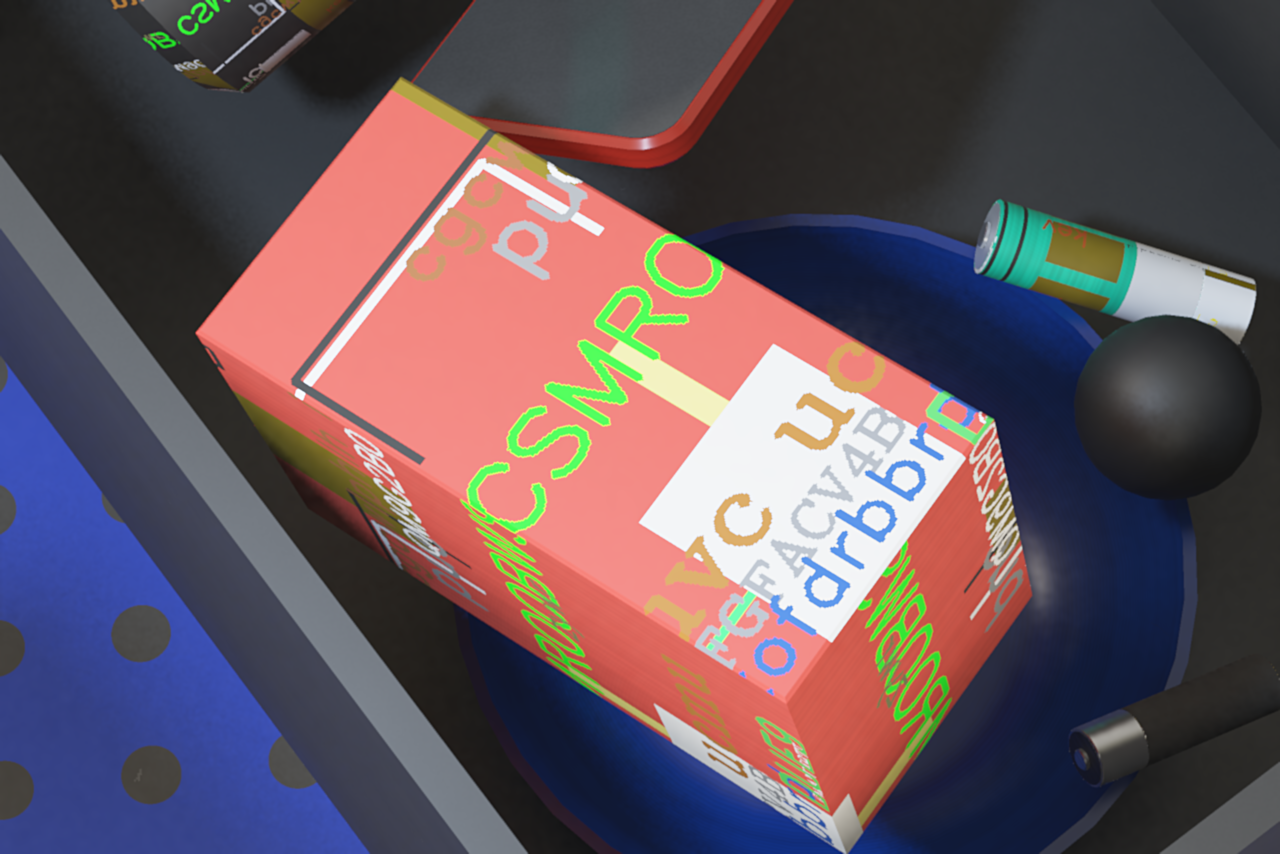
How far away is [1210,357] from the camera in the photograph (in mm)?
855

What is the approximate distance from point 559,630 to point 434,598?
15.0cm

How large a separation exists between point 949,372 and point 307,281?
221 mm

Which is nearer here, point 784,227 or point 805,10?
point 784,227

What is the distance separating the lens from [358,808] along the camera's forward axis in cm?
85.9

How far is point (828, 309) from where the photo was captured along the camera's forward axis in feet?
3.03

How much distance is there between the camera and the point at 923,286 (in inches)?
36.05

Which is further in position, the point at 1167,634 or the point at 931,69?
the point at 931,69

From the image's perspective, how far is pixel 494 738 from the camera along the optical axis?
2.977 ft

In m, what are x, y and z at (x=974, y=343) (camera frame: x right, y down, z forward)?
(0.081, -0.020, 0.919)

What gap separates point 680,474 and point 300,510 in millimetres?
223

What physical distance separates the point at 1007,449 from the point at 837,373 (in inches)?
7.99

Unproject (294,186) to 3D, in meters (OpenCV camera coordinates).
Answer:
(-0.087, -0.061, 0.953)

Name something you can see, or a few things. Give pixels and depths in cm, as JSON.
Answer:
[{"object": "ball", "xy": [1167, 407], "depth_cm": 85.1}]

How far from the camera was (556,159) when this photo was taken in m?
0.96

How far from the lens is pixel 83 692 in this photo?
2.993ft

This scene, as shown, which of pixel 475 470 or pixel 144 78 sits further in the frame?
pixel 144 78

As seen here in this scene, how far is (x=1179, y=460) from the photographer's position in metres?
0.85
